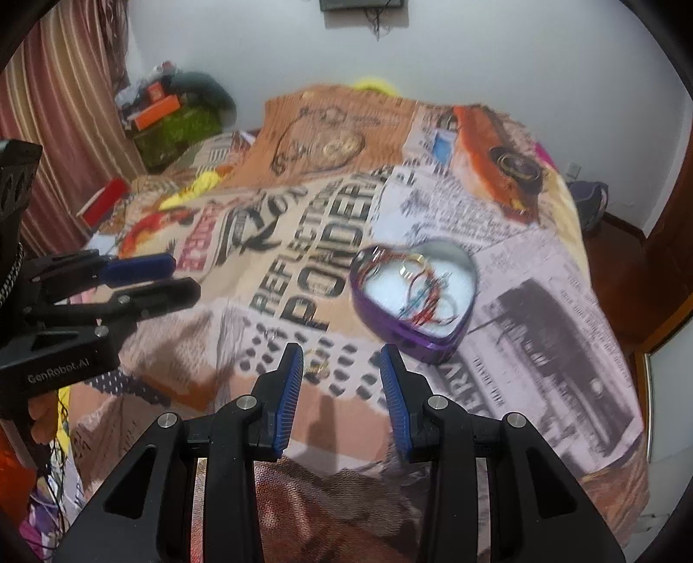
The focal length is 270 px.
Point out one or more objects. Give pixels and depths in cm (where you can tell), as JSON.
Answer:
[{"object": "striped curtain", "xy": [56, 108]}, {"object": "purple heart-shaped tin", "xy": [415, 298], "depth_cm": 18.5}, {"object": "ring", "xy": [318, 368]}]

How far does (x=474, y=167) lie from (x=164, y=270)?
569mm

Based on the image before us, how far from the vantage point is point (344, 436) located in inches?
5.54

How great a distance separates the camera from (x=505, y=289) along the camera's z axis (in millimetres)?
202

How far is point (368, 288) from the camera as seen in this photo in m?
0.193

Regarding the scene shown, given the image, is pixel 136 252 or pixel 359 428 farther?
pixel 136 252

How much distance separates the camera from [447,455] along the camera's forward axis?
54mm

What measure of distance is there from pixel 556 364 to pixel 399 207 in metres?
0.213

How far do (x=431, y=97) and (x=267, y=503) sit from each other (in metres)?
1.497

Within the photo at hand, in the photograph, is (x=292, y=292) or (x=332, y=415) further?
(x=292, y=292)

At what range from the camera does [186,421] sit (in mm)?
70

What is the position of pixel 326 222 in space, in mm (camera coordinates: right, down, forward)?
(-12, -67, 274)

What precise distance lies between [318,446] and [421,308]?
4.43 inches

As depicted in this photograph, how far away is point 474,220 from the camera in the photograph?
0.832 feet

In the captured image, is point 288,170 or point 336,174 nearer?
point 336,174

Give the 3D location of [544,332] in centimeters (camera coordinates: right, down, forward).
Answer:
(16.3, 3.6, 16.3)

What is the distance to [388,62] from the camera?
3.101 feet

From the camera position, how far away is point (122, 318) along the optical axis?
95 mm
